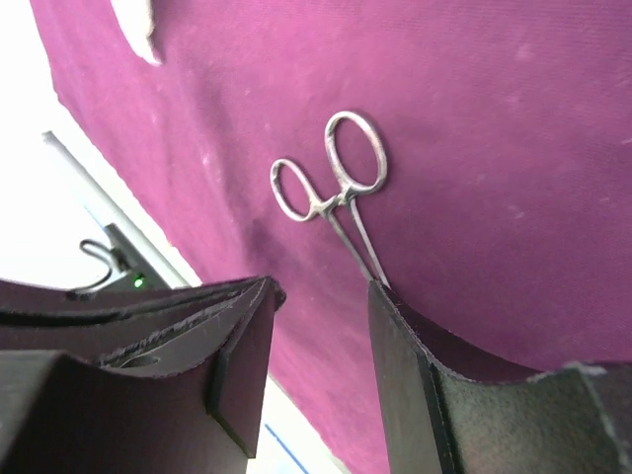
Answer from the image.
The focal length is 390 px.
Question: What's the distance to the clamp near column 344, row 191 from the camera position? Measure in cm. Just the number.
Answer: 14.0

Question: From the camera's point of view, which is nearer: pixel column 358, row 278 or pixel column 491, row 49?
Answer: pixel column 491, row 49

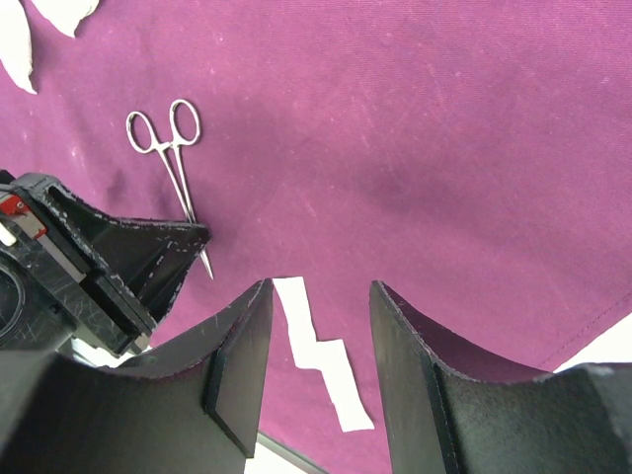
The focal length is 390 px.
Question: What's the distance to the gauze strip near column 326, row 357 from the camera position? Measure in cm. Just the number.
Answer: 27.0

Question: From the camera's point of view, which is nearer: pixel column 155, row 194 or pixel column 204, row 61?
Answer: pixel column 204, row 61

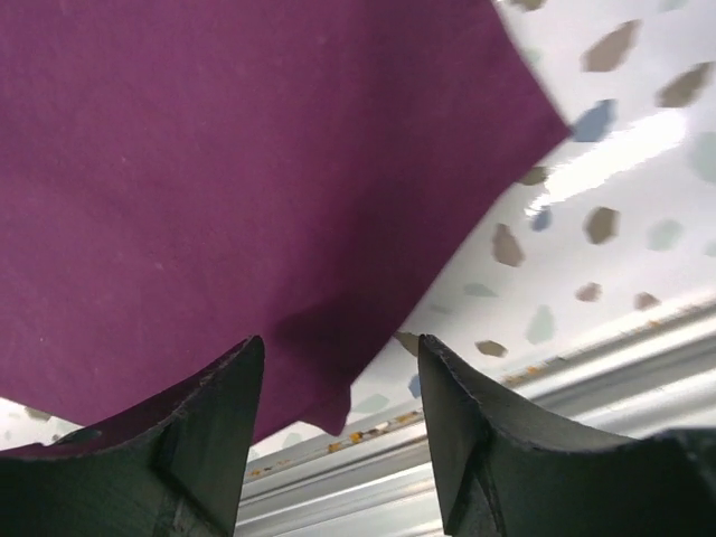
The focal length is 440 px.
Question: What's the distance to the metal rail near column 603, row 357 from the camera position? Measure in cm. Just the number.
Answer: 20.3

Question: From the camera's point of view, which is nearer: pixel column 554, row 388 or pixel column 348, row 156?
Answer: pixel column 348, row 156

